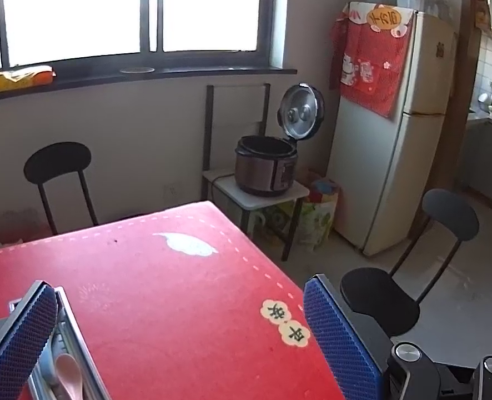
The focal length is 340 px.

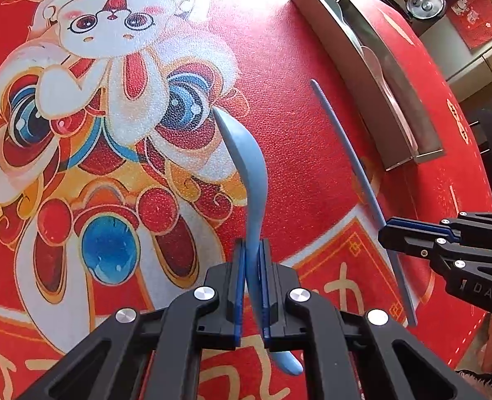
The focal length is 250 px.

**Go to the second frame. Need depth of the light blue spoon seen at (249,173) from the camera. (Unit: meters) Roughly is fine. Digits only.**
0.1

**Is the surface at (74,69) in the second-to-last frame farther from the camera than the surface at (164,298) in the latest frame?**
yes

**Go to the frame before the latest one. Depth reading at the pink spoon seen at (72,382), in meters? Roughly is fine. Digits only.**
0.4

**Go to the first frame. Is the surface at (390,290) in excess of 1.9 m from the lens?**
no

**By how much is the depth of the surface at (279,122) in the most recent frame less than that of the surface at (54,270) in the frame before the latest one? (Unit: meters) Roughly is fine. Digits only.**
0.4

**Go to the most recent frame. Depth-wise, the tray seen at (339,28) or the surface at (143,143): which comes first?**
surface at (143,143)

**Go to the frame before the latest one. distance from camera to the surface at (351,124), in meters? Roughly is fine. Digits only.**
1.8

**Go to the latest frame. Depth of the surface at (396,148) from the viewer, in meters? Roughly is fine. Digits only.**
0.2

